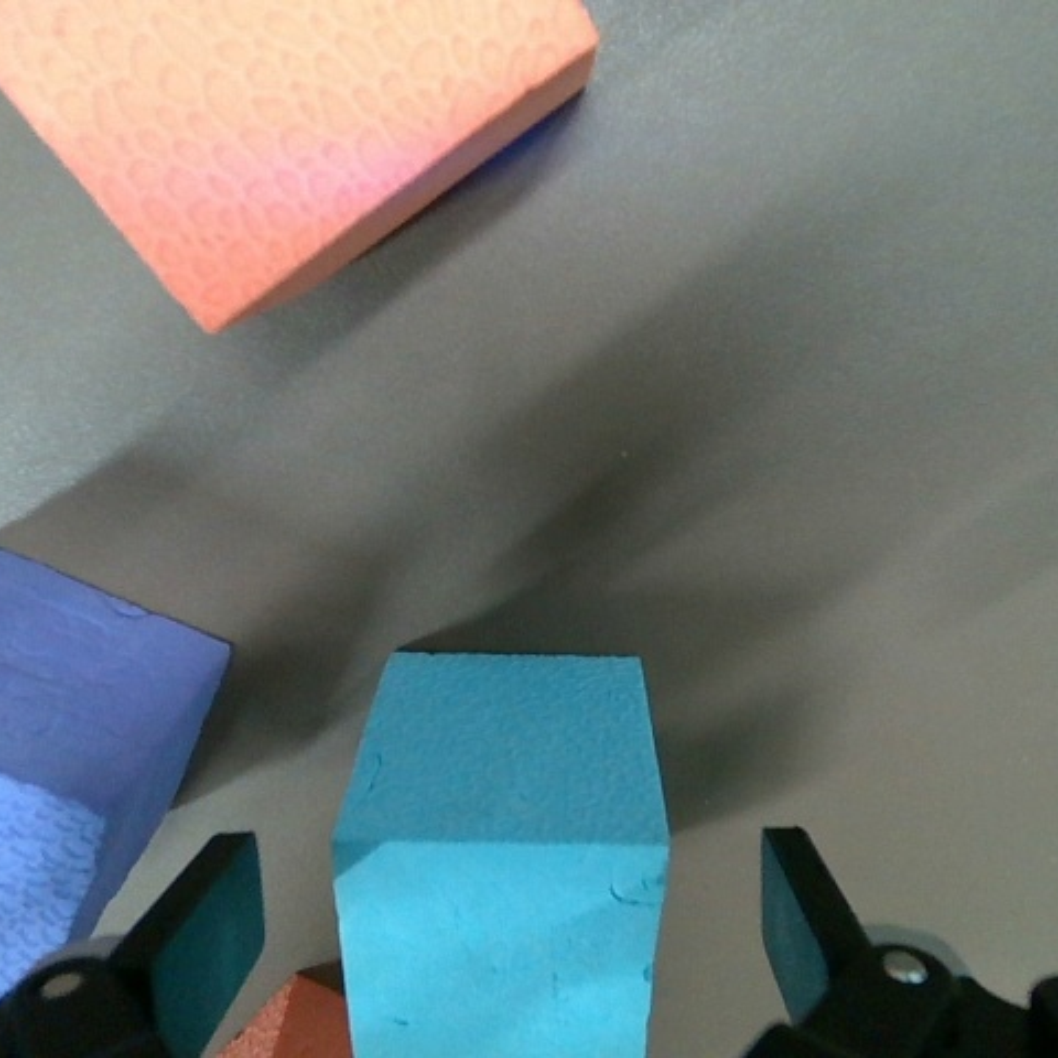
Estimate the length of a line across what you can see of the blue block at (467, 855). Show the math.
Real size ≈ 5.7 cm
Endpoints: (333, 855), (666, 855)
Size in the image = 666 − 333 = 333 px
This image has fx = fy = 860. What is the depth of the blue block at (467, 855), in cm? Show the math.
Depth = focal length × real size / size in the image = 860 × 5.7 / 333 = 14.7 cm
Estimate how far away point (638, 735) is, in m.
0.169
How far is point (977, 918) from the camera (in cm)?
23.0
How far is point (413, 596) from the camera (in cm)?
18.9
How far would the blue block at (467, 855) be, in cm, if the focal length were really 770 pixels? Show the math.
Depth = focal length × real size / size in the image = 770 × 5.7 / 333 = 13.2 cm
